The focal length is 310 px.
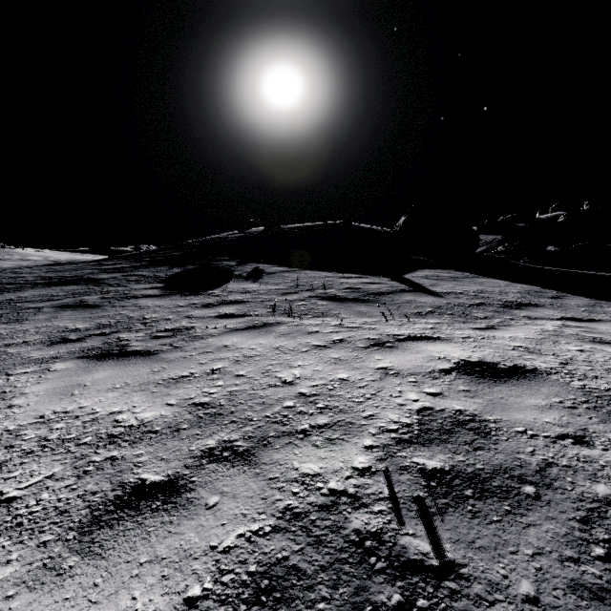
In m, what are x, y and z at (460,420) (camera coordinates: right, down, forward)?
(0.87, 0.65, 1.71)

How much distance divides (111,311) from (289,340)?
4472 millimetres

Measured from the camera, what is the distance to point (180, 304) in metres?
6.41

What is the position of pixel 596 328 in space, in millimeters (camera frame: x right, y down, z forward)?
(4078, 328, 4285)

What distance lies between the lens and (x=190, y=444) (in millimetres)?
1713

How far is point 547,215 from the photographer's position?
6481 cm

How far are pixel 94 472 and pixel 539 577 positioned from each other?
191 centimetres

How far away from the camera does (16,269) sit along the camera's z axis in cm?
1488

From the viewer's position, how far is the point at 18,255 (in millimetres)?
32469

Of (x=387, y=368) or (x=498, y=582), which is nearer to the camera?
(x=498, y=582)

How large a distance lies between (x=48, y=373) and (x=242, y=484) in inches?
121

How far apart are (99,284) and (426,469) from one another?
34.5 ft

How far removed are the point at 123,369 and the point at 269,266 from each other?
8.06m

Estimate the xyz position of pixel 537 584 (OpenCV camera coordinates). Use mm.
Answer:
(710, 853, 933)

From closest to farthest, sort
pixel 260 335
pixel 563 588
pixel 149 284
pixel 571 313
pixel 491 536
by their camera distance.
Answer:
pixel 563 588 < pixel 491 536 < pixel 260 335 < pixel 571 313 < pixel 149 284

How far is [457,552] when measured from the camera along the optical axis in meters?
1.03

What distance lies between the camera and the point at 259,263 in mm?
12031

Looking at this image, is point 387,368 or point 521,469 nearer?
point 521,469

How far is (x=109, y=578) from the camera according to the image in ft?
3.35

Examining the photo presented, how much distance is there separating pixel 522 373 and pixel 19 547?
2.88 meters

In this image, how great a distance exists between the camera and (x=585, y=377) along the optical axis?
215 cm

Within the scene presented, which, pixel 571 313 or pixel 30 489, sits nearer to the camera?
pixel 30 489

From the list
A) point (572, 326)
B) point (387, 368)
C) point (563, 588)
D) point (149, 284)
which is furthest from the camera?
point (149, 284)
